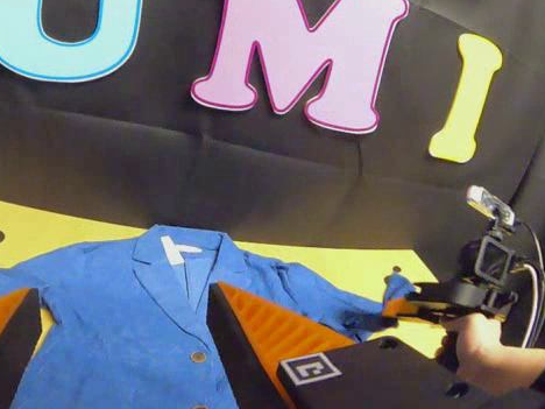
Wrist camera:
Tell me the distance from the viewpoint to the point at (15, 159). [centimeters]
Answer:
approximately 59.0 cm
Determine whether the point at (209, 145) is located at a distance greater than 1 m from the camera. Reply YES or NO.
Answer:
NO
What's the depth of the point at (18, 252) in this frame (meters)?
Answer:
approximately 0.543 m
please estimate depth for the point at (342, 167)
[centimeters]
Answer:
approximately 75.6 cm
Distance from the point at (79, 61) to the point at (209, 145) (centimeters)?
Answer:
approximately 29.2 cm
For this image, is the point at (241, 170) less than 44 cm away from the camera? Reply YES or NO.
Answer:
NO
